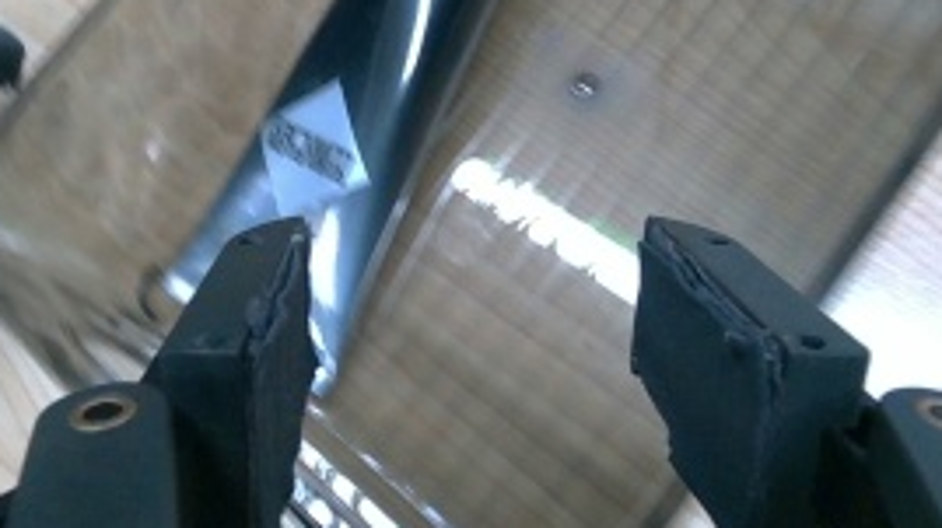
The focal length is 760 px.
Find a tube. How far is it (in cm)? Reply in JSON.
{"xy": [393, 78], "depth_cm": 19.7}
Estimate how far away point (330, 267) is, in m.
0.198
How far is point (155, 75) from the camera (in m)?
0.261
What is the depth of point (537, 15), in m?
0.225
